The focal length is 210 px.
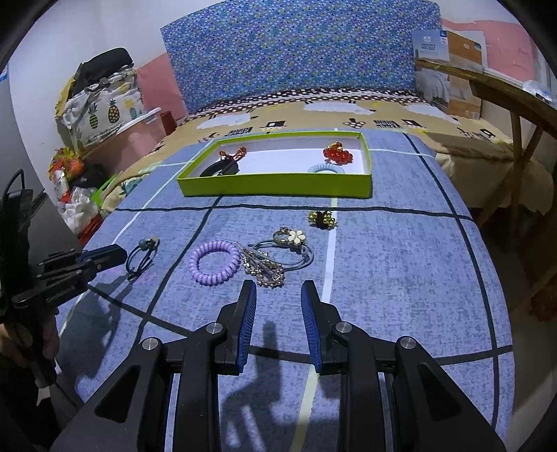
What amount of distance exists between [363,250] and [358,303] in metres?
0.055

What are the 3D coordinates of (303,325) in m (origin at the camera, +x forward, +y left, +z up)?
(0.148, -0.019, -0.068)

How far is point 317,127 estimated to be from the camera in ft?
2.158

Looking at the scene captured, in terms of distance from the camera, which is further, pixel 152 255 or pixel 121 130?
pixel 121 130

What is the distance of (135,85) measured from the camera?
0.831 meters

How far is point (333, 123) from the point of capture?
669 mm

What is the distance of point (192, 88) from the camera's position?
122.2cm

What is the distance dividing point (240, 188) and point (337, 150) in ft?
0.525

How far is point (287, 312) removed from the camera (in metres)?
0.158

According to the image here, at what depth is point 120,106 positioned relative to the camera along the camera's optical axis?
75.0 cm

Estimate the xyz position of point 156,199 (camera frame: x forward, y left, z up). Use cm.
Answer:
(33.6, 21.5, 6.1)

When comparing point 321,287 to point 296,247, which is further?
point 296,247

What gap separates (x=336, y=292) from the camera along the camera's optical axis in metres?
0.164

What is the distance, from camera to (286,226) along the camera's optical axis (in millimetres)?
228

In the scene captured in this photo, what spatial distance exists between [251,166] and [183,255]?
0.197 metres

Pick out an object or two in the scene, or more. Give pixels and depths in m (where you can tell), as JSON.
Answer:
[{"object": "rhinestone clip", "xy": [263, 269], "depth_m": 0.189}, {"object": "purple coil tie", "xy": [214, 263]}]

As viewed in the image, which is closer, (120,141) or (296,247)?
(296,247)

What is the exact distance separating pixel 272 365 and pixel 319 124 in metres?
0.743
